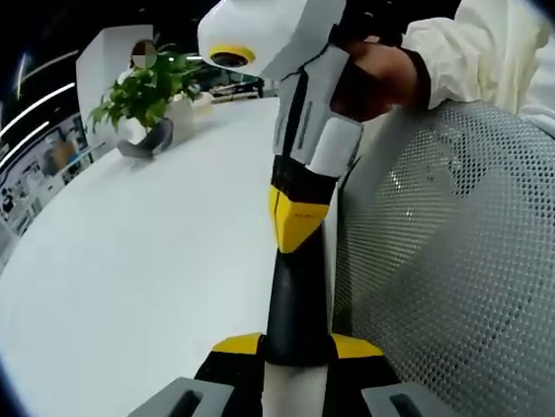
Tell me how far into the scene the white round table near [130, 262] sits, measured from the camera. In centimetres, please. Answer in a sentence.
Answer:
The white round table near [130, 262] has a depth from the camera of 19.0 centimetres.
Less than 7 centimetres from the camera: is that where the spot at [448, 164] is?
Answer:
No.
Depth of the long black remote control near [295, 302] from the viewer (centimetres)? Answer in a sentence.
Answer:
From where the picture was taken, the long black remote control near [295, 302] is about 12.4 centimetres away.
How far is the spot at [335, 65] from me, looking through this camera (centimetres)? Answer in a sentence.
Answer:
From the viewpoint of this photo, the spot at [335, 65] is 8.1 centimetres away.
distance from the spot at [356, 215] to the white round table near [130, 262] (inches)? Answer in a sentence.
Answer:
The spot at [356, 215] and the white round table near [130, 262] sit about 9.9 inches from each other.
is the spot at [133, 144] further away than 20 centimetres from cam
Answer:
Yes.
